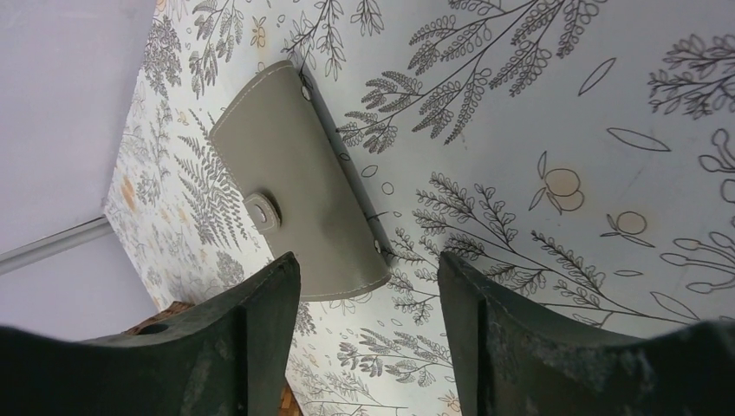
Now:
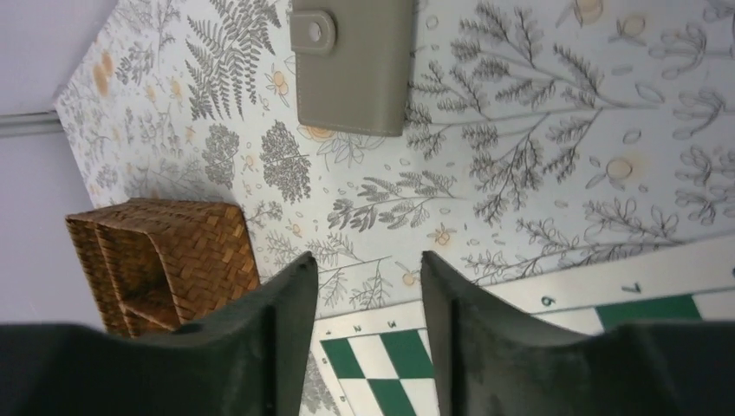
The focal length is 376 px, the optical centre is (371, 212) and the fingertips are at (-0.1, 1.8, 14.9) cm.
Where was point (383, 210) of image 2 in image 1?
[388, 362]
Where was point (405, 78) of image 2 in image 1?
[370, 244]
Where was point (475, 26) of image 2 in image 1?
[435, 198]
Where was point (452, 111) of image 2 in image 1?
[432, 282]
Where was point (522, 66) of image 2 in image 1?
[499, 248]
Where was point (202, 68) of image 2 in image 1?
[197, 201]
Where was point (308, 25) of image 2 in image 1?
[252, 208]
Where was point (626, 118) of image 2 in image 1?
[649, 327]
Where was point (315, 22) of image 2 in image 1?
[257, 205]
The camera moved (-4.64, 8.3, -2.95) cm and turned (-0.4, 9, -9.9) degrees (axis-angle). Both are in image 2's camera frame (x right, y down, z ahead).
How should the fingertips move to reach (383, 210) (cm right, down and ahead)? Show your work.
Match in image 1: (388, 362)
Lens distortion: small
Without the rotation = (388, 362) rotated by (0.4, -9, 9.9) degrees = (303, 356)
Shift in y = 356 - 210 = 146 px
Pixels from centre = 356 - 212 = 144 px
Depth = (focal length × move down - pixels from centre × move ahead) / shift = (376 × 8.3 - 144 × (-2.95)) / 146 = (3120.8 - (-424.8)) / 146 = 3545.6 / 146 = 24.3 cm
Right of the camera = (x - centre x) × depth / focal length = (383 - 371) × 24.3 / 376 = 0.8 cm
Down from the camera = (y - centre y) × depth / focal length = (210 - 212) × 24.3 / 376 = -0.1 cm
Offset = (right, down, depth) - fingertips = (0.8, -0.1, 24.3) - (-0.1, 1.8, 14.9) = (0.9, -1.9, 9.4) cm
Between the fingers? no
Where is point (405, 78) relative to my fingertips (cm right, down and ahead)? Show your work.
Match in image 1: (370, 244)
Lens distortion: small
Without the rotation = (370, 244) rotated by (0.4, -9, 9.9) degrees = (305, 236)
Shift in y = 236 - 78 = 158 px
Pixels from centre = 236 - 212 = 24 px
Depth = (focal length × move down - pixels from centre × move ahead) / shift = (376 × 8.3 - 24 × (-2.95)) / 158 = (3120.8 - (-70.8)) / 158 = 3191.6 / 158 = 20.2 cm
Right of the camera = (x - centre x) × depth / focal length = (405 - 371) × 20.2 / 376 = 1.8 cm
Down from the camera = (y - centre y) × depth / focal length = (78 - 212) × 20.2 / 376 = -7.2 cm
Offset = (right, down, depth) - fingertips = (1.8, -7.2, 20.2) - (-0.1, 1.8, 14.9) = (1.9, -9.0, 5.3) cm
Between the fingers? no
